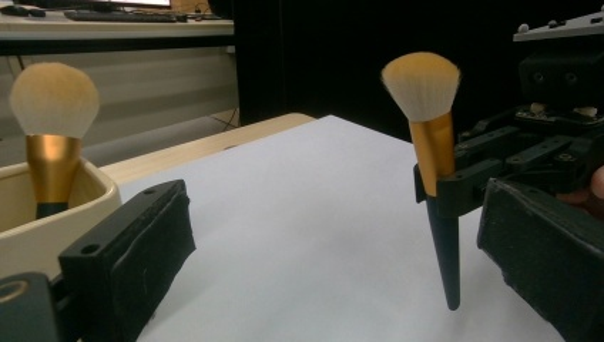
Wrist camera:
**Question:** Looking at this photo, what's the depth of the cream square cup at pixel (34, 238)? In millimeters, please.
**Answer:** 163

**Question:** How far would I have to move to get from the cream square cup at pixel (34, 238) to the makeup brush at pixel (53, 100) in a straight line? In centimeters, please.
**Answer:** 9.2

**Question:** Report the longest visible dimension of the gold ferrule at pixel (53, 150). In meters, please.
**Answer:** 0.044

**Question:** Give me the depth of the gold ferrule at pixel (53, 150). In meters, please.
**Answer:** 0.206

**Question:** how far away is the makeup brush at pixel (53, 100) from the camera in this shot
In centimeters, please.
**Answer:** 20.0

